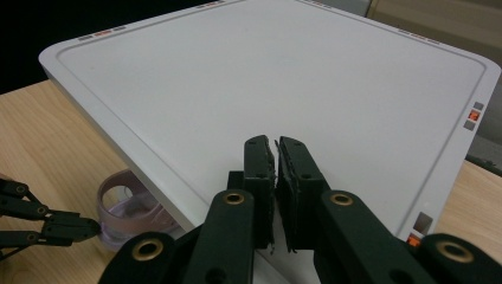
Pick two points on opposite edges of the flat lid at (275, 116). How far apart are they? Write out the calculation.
Physical size ≈ 21.4 cm
Edge pixels: (80, 108), (477, 125)
Size in the image = √((477 - 80)² + (125 - 108)²) = 397 px
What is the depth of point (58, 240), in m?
0.204
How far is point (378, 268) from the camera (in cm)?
4.8
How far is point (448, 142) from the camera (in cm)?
12.5
